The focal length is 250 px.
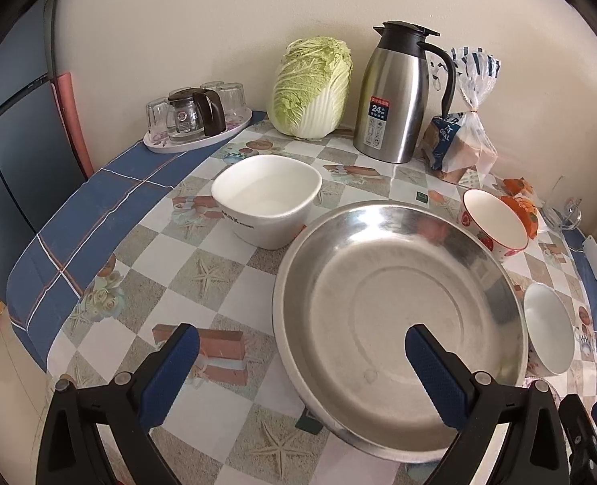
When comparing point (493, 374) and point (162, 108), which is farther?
point (162, 108)

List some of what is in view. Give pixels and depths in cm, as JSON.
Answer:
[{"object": "steel basin", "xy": [398, 321], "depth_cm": 19.0}]

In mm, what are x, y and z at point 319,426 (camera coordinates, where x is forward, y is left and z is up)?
(153, -16, -142)

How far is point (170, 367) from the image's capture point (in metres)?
0.074

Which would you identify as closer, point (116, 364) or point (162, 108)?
point (116, 364)

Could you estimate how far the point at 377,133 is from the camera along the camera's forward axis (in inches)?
15.74

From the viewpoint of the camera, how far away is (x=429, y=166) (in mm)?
435

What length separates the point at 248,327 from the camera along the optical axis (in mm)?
212

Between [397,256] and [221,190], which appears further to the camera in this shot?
[221,190]

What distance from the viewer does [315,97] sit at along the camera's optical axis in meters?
0.374

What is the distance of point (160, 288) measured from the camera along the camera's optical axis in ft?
0.766

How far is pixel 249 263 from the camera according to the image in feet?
0.857

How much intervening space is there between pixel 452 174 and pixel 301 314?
15.23 inches

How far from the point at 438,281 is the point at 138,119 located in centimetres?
105.2

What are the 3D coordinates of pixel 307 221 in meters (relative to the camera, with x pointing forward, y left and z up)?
(0.306, -0.011, 0.026)

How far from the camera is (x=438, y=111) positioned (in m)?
0.394

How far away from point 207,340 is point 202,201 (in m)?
0.204

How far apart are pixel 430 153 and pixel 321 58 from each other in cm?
27.4
